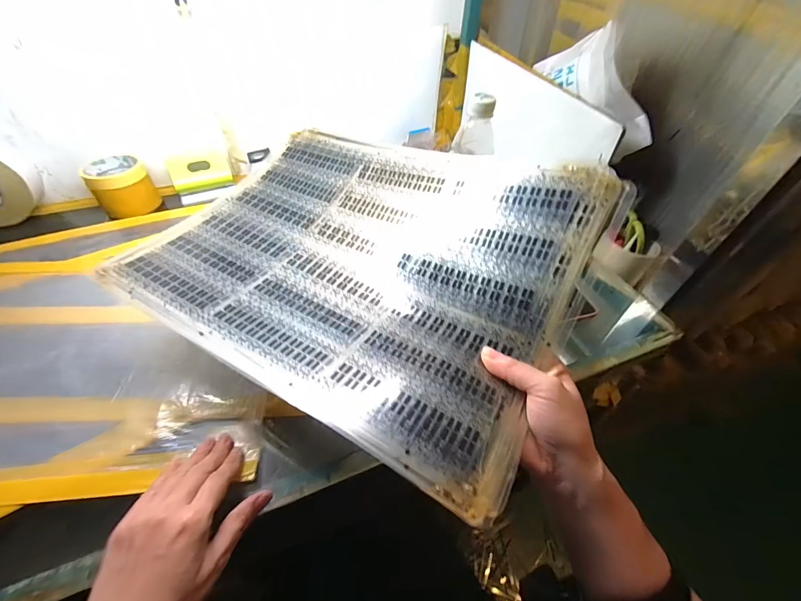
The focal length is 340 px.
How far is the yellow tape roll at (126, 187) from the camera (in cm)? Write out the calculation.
Opposite edges: (105, 157), (137, 216)
Physical size ~ 11.8 cm
Size in the image = sqrt((137 - 105)**2 + (216 - 157)**2) = 67 px
Depth = focal length * physical size / size in the image = 340 * 11.8 / 67 = 59.9 cm
